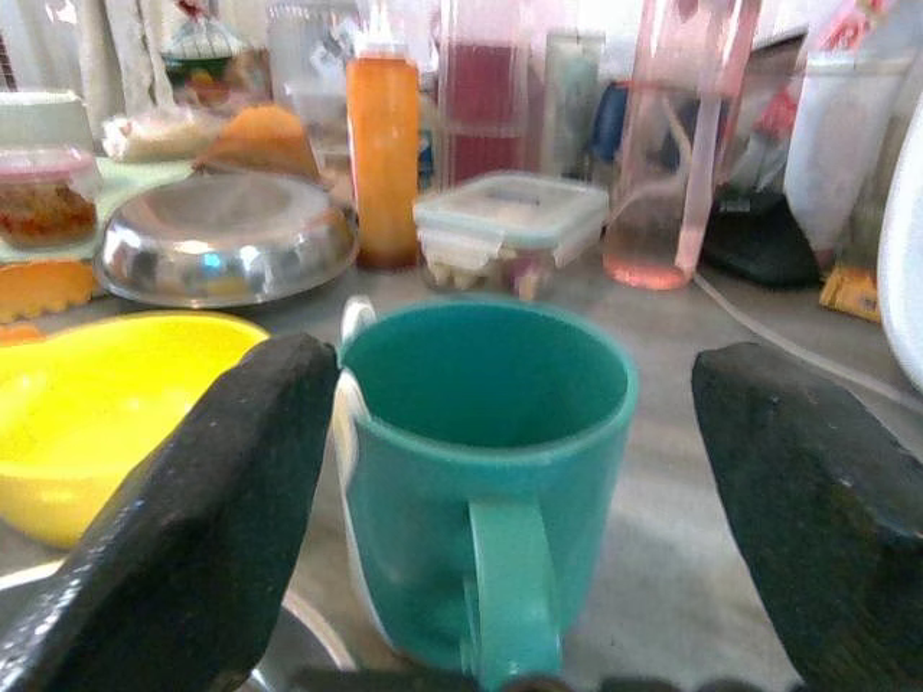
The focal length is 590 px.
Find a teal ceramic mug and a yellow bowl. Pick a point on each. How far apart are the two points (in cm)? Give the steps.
Teal ceramic mug: pixel (511, 525), depth ≈ 11.6 cm
Yellow bowl: pixel (94, 395), depth ≈ 24.1 cm
Offset in the image plane ≈ 16.2 cm
Depth offset = 24.1 − 11.6 = 12.5 cm
Distance = √(offset in the image plane² + depth offset²) = √(16.2² + 12.5²) = 20.5 cm
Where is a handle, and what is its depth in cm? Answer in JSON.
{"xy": [511, 609], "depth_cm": 10.3}
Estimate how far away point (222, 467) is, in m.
0.06
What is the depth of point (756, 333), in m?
0.38
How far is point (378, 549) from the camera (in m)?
0.14
